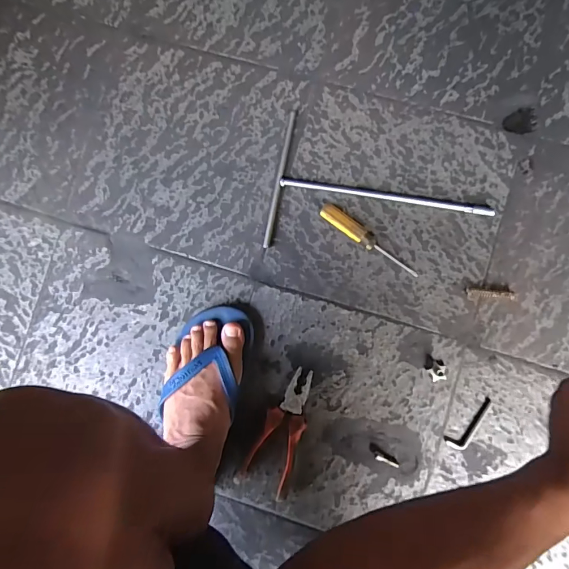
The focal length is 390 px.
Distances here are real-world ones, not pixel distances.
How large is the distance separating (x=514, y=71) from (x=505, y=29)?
6.2cm

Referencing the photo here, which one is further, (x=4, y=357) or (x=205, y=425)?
(x=4, y=357)

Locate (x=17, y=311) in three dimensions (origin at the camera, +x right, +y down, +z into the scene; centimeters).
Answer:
(-38.8, 3.8, 58.5)

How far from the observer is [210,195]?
56.6 cm

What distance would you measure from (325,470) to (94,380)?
0.348 metres

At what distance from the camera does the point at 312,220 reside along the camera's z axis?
553 mm

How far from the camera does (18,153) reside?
1.945 ft

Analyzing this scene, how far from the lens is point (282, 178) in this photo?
55.1 cm

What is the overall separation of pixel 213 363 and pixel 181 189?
0.829ft

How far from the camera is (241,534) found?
55.2cm

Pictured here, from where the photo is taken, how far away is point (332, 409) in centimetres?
54.2

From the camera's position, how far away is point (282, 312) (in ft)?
1.810

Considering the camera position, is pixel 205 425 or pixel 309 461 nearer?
pixel 205 425

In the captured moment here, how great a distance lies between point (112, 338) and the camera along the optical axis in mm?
573

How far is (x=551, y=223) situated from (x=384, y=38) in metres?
0.346

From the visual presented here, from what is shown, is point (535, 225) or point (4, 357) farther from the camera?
point (4, 357)

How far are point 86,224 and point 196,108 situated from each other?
9.18 inches

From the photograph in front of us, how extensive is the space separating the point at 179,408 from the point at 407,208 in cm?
40.0

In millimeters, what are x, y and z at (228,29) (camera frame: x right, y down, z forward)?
(-82, -375, 569)

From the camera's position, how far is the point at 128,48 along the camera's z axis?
579 millimetres

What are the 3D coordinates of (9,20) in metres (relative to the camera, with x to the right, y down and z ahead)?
(-0.416, -0.400, 0.593)
